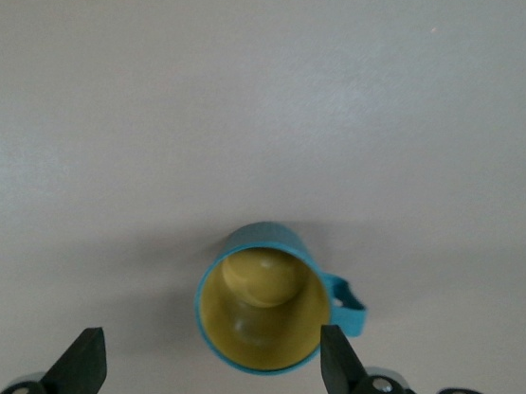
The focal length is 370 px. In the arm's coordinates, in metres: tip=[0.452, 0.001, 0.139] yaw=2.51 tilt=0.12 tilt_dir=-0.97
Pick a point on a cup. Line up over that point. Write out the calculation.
Cup: at (263, 312)
Where the gripper would land: (241, 258)
Offset right in the picture ≈ 0.018 m
Offset up in the picture ≈ -0.044 m
Picture right, in the arm's axes = (cos(yaw), sin(yaw)) = (cos(2.51), sin(2.51)) = (-0.807, 0.590)
Picture up, in the arm's axes = (-sin(yaw), cos(yaw)) = (-0.590, -0.807)
Move = offset right × picture right + offset up × picture up = 0.018 × (-0.807, 0.590) + (-0.044) × (-0.590, -0.807) = (0.011, 0.046) m
Goal = tip + move = (0.452, 0.001) + (0.011, 0.046) = (0.463, 0.047) m
Distance to move = √(0.011² + 0.046²) = 0.047 m
Lined up to begin with (within 0.02 m)? 0.047 ≥ 0.02, so no
